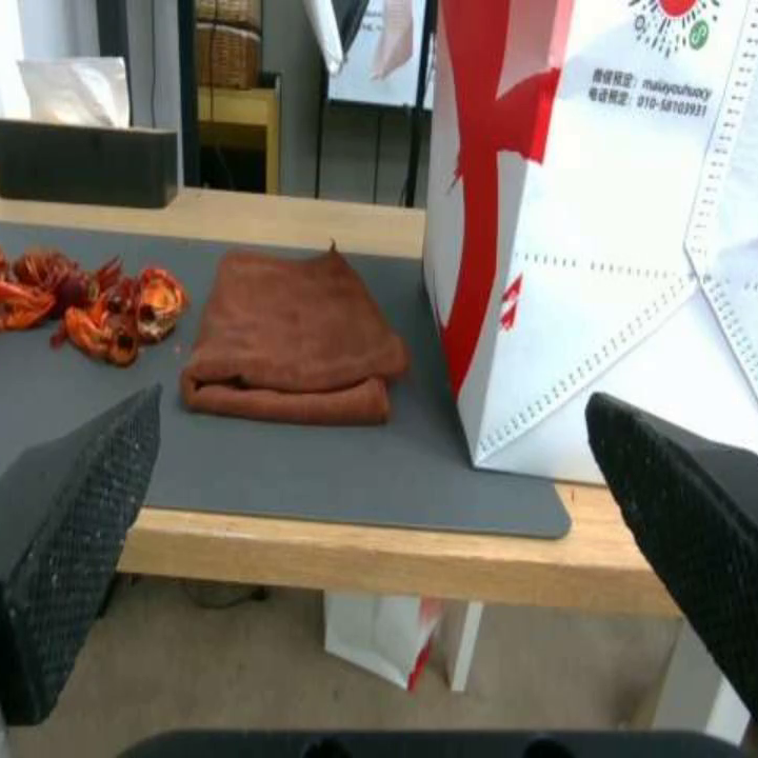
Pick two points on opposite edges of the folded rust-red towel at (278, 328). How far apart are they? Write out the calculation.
Actual size ≈ 15.5 cm
Edges: (200, 322), (404, 340)
Size in the image = sqrt((404 - 200)^2 + (340 - 322)^2) = 205 px
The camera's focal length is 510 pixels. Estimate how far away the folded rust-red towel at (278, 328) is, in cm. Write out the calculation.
Depth = focal length * actual size / size in the image = 510 * 15.5 / 205 = 38.6 cm
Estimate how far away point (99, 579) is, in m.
0.092
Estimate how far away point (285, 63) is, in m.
2.630
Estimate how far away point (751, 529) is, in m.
0.077
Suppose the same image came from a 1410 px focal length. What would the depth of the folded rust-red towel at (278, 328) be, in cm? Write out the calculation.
Depth = focal length * actual size / size in the image = 1410 * 15.5 / 205 = 106.6 cm
